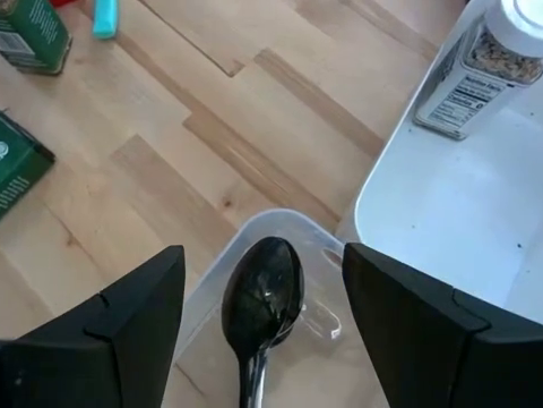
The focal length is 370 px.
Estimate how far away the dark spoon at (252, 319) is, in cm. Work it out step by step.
Physical size ~ 4.1 cm
Opposite edges: (222, 306), (287, 334)
Size in the image = sqrt((287 - 222)**2 + (334 - 306)**2) = 71 px
Depth = focal length * physical size / size in the image = 370 * 4.1 / 71 = 21.4 cm
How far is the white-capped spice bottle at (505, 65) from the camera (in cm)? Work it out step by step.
Physical size ~ 4.6 cm
Opposite edges: (468, 29), (527, 85)
Size in the image = sqrt((527 - 468)**2 + (85 - 29)**2) = 81 px
Depth = focal length * physical size / size in the image = 370 * 4.6 / 81 = 21.0 cm
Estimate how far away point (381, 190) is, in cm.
27.2
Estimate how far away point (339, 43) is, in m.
0.313
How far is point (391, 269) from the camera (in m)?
0.090
